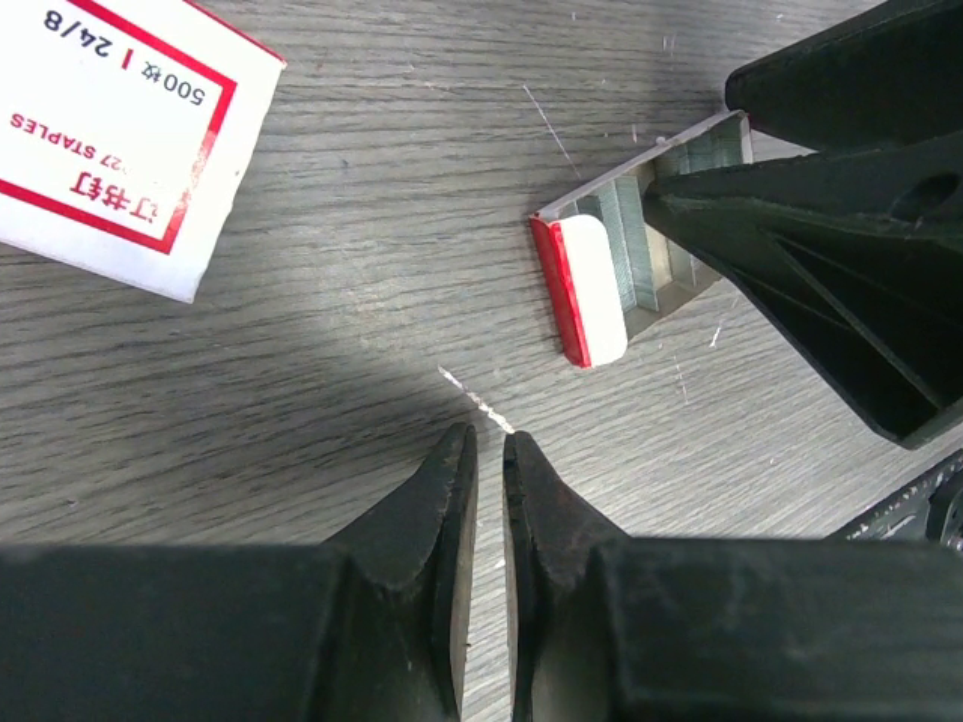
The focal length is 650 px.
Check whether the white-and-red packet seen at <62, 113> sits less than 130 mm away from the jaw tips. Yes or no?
yes
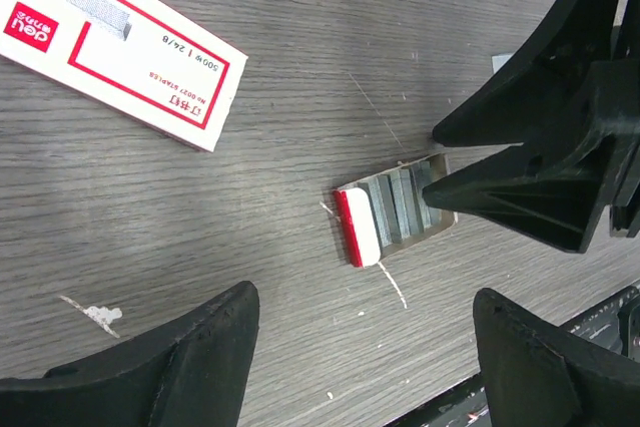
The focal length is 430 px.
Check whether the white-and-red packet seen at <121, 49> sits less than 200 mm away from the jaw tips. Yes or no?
yes
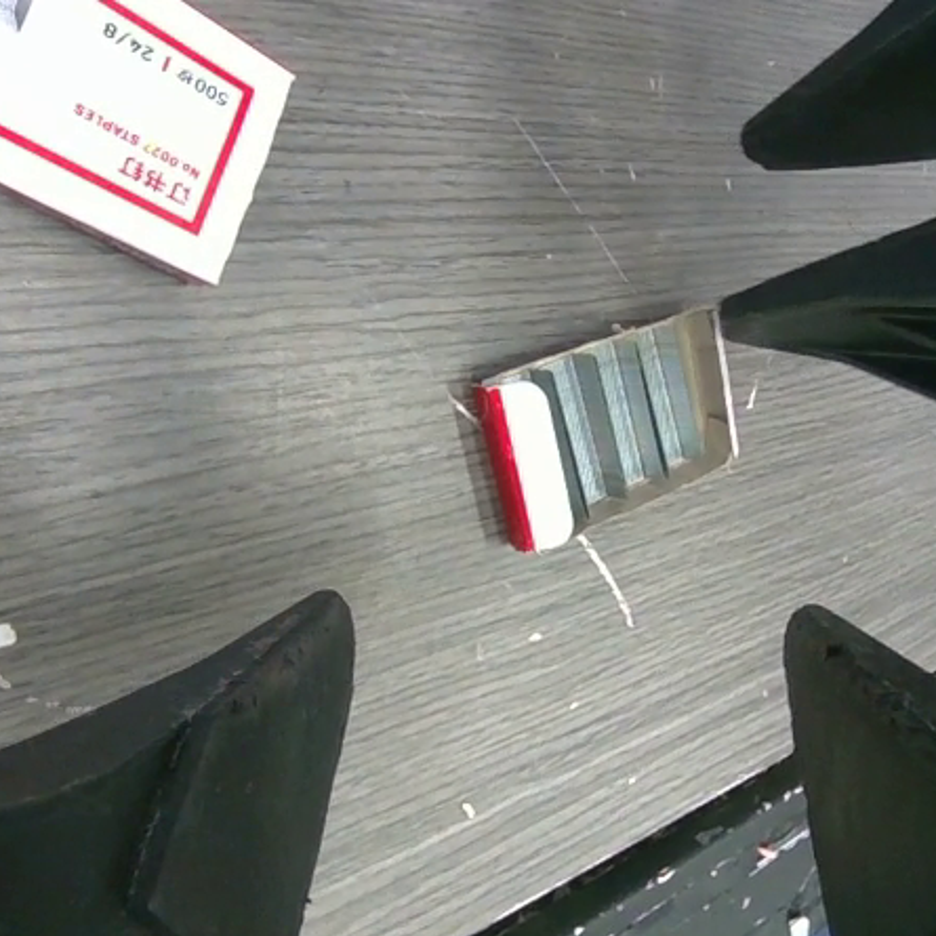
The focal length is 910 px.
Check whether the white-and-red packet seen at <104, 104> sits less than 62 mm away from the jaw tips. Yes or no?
no
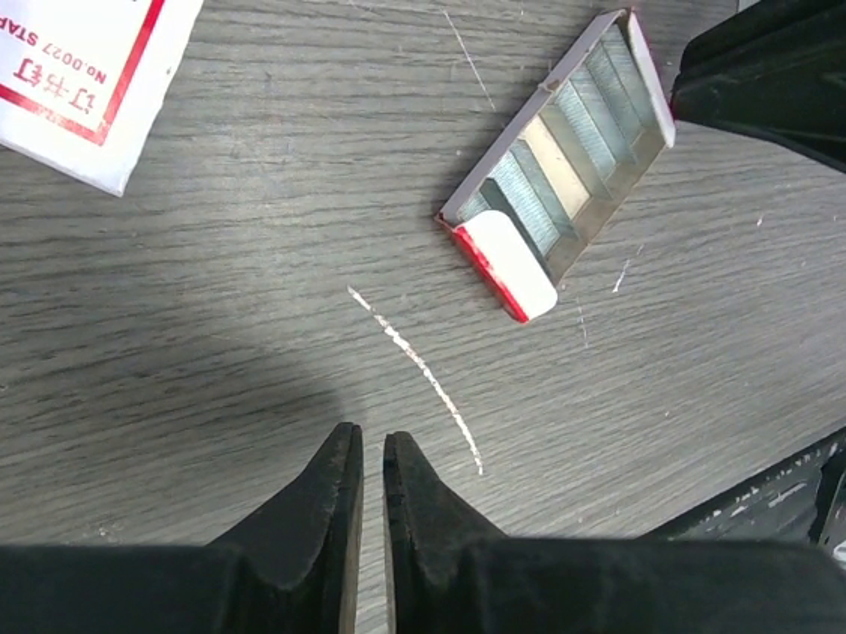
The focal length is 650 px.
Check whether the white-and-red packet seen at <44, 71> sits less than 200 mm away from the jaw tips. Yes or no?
yes
